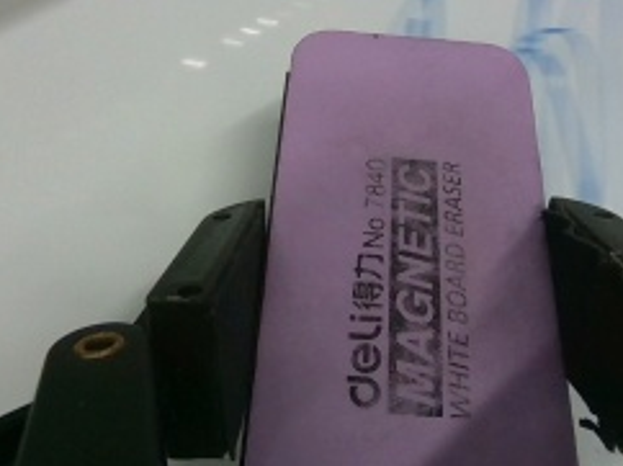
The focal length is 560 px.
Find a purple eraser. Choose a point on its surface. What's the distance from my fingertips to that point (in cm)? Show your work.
Where the fingertips would meet: pixel (400, 261), depth ≈ 11.4 cm
Purple eraser: pixel (410, 431), depth ≈ 7.6 cm
Forward = object depth - fingertip depth = 7.6 - 11.4 = -3.8 cm
Right of the fingertips ≈ -0.2 cm
Down from the fingertips ≈ 2.1 cm
Total distance = √(forward² + right² + down²) = √((-3.8)² + (-0.2)² + 2.1²) = 4.3 cm
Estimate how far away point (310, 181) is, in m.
0.092
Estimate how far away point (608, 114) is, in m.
0.150
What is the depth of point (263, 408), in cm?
7.6
